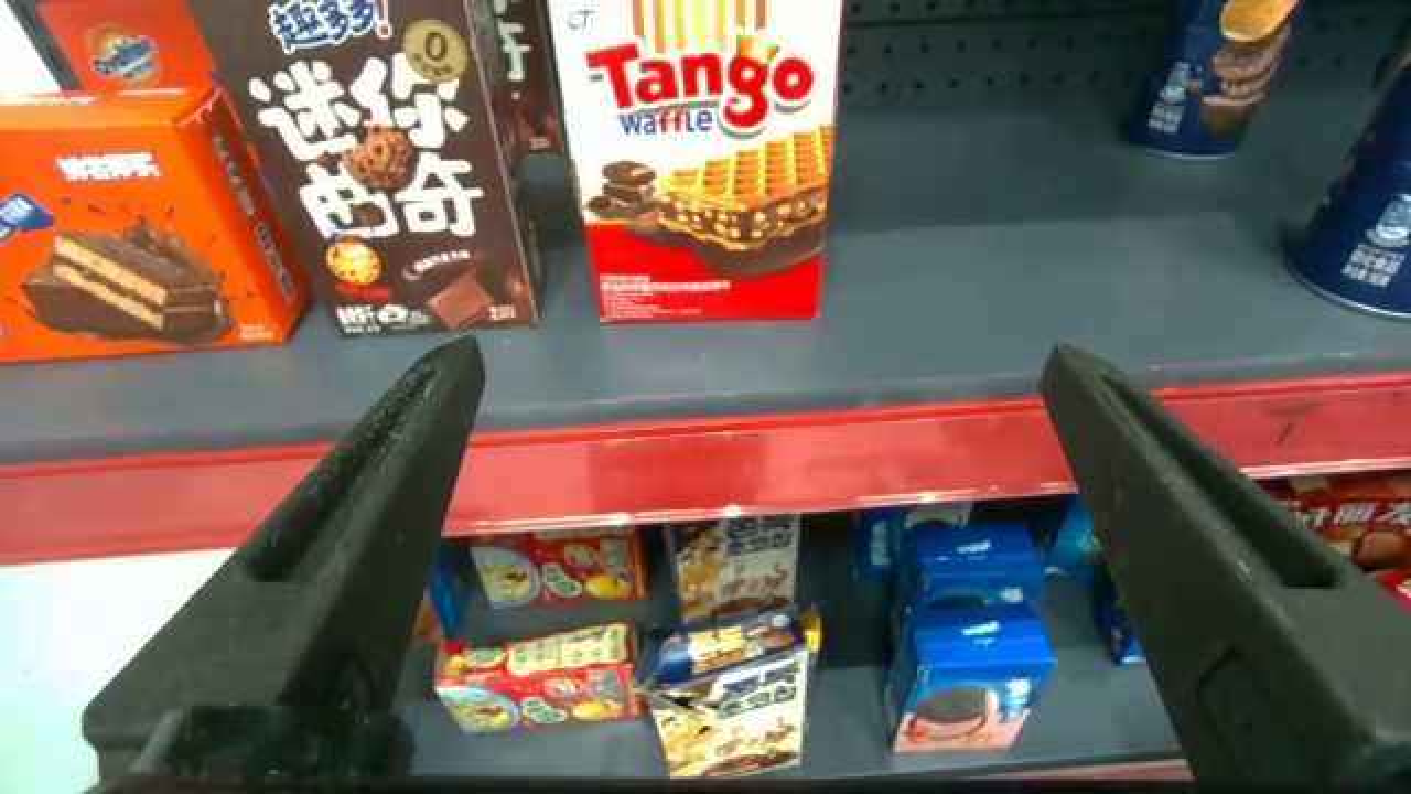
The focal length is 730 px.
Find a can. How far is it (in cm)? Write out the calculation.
Position in the image: (1226, 34)
Edges: (1162, 49), (1263, 93)
Span in the image = √((1263 − 1162)² + (93 − 49)²) = 110 px
Physical span ≈ 6.2 cm
Distance = focal length × physical span / span in the image = 730 × 6.2 / 110 = 41.1 cm
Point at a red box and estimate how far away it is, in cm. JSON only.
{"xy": [541, 682], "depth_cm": 55.6}
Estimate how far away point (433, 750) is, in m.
0.584
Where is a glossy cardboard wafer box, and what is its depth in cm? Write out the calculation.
Position in the image: (148, 267)
Edges: (138, 88), (155, 352)
Span in the image = √((155 − 138)² + (352 − 88)²) = 265 px
Physical span ≈ 10.9 cm
Distance = focal length × physical span / span in the image = 730 × 10.9 / 265 = 30.0 cm
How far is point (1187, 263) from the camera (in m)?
0.353
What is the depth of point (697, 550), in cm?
59.2
